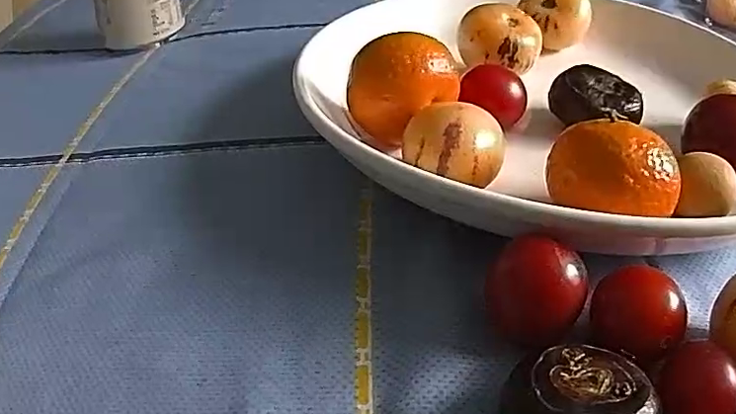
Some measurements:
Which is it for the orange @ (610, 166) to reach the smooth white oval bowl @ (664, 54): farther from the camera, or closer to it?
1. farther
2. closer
1
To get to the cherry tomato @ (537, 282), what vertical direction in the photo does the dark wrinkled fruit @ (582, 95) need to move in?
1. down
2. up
1
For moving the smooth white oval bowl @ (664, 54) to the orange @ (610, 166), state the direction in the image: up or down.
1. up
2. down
2
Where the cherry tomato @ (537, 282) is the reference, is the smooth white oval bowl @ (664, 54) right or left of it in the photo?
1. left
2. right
2
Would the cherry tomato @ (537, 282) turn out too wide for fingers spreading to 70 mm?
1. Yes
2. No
2
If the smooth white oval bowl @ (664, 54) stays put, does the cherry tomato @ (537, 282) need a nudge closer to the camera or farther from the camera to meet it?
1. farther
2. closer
1
